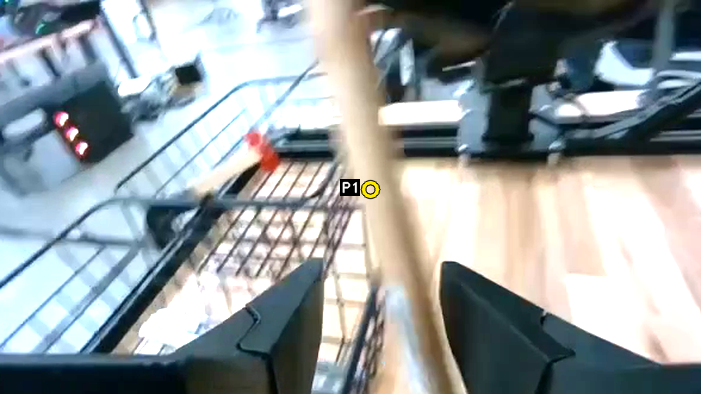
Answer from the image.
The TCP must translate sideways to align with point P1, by 5 millimeters left.
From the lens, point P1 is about 85 millimeters away.
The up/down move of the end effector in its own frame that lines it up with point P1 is 32 millimeters up.
